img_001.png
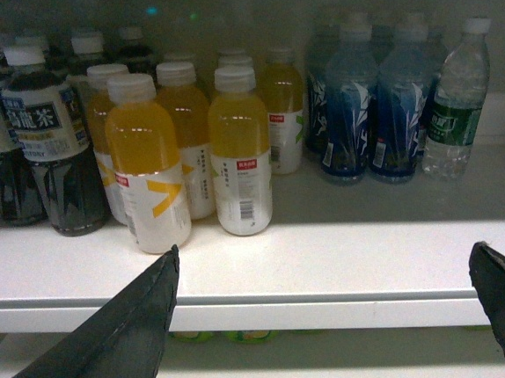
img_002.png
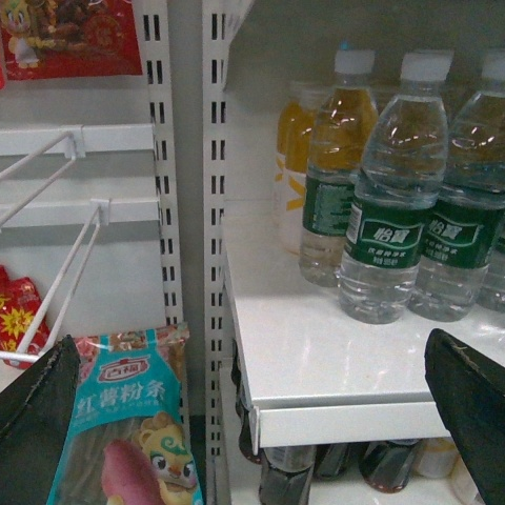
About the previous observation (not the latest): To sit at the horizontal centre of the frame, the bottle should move left.
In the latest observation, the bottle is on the right.
